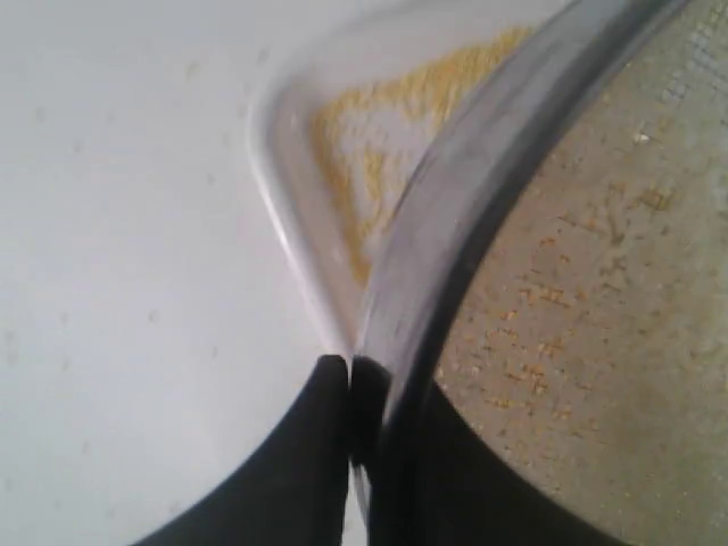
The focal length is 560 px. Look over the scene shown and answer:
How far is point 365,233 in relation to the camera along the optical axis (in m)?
0.19

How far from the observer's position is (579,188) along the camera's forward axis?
121 mm

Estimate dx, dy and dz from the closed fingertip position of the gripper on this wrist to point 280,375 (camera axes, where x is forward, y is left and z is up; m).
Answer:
(0.078, 0.030, -0.013)

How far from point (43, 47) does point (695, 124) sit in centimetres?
16.9

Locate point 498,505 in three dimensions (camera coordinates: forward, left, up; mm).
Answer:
(67, -16, -30)

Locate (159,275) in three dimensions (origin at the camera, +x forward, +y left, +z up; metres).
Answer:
(0.182, 0.066, -0.009)

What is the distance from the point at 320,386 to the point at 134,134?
0.11m

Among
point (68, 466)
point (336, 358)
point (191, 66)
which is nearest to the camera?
point (336, 358)

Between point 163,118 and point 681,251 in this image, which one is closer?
point 681,251

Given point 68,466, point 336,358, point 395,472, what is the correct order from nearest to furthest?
point 395,472
point 336,358
point 68,466

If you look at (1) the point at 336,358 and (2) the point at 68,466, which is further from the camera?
(2) the point at 68,466

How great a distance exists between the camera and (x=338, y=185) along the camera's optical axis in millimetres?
184

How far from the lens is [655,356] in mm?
135

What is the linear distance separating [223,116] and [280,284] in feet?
0.19

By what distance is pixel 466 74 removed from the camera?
0.18m

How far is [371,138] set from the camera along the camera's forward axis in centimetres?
18.3

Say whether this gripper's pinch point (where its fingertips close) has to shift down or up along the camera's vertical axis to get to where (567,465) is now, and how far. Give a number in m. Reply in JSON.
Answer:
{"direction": "down", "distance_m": 0.022}

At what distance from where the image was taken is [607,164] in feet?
0.40

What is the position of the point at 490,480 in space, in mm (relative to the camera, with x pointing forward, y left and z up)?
(73, -17, -30)

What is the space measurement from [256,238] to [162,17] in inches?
2.80

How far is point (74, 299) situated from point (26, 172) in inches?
1.62

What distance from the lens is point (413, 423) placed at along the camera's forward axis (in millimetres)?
88

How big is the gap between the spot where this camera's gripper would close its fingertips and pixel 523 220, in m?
0.05

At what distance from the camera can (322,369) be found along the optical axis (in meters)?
0.11

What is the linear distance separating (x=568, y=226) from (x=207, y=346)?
12.5cm

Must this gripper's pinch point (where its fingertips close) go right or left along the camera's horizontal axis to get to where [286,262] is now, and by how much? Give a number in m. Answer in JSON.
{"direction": "left", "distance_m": 0.027}

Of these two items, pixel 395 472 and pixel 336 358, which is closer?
pixel 395 472
